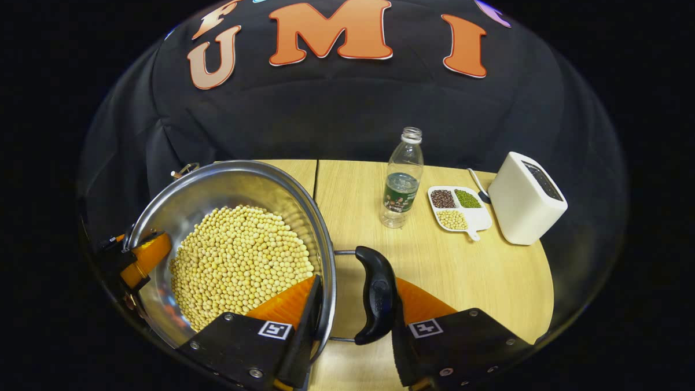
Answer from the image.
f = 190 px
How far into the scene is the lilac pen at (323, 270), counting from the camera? I can't tell, because I don't see any lilac pen.
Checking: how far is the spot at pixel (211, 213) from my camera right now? Its depth is about 8.2 inches.
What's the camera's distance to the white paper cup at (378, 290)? This photo doesn't show any white paper cup.
